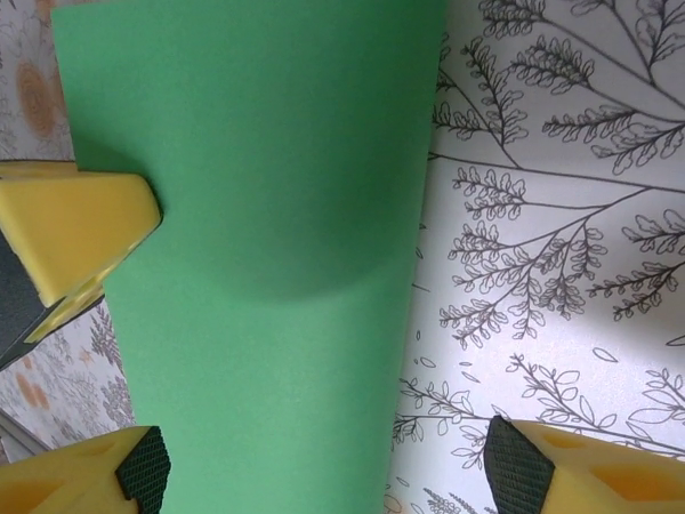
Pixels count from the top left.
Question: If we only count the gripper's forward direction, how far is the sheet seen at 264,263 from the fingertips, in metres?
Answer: 0.041

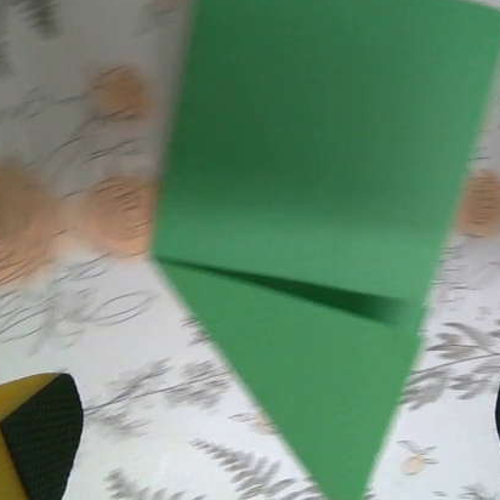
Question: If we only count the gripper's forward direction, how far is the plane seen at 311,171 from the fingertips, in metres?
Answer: 0.076

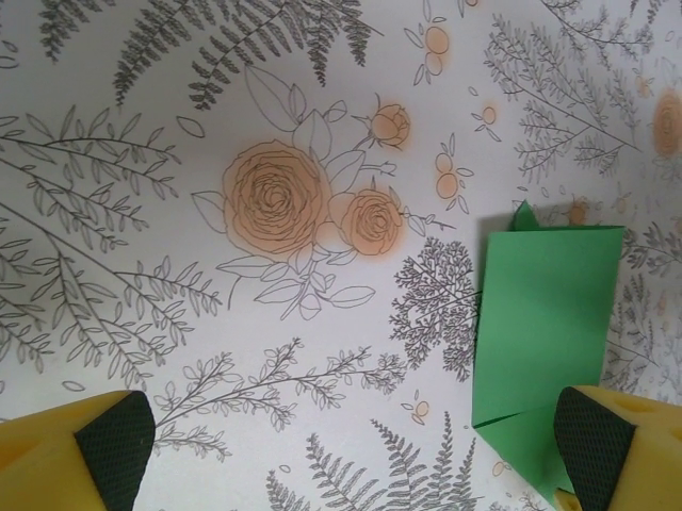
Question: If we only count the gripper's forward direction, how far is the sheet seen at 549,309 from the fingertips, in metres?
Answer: 0.119

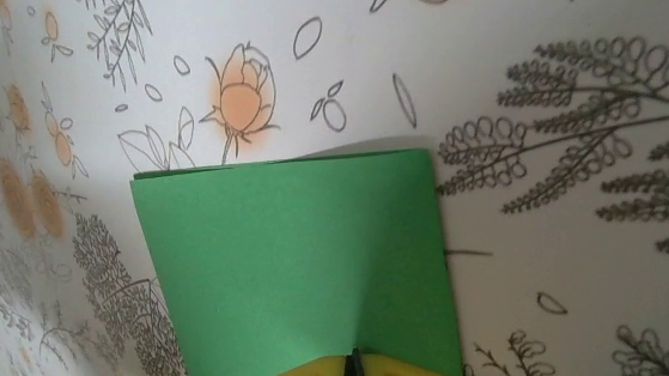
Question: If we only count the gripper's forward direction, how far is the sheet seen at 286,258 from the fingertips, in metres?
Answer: 0.014

